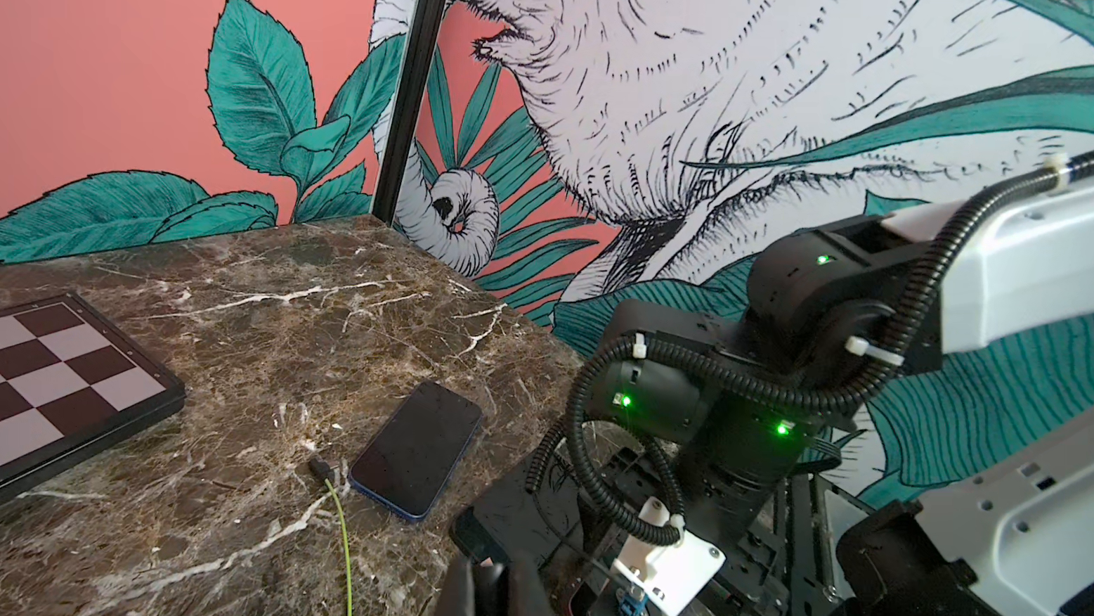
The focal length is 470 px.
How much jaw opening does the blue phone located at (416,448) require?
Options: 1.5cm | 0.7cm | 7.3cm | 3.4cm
7.3cm
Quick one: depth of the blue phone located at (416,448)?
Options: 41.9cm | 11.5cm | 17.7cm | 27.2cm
41.9cm
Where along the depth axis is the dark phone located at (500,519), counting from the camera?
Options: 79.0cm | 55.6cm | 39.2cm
39.2cm
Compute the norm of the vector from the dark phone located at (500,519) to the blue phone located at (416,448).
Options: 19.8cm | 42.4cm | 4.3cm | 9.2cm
9.2cm
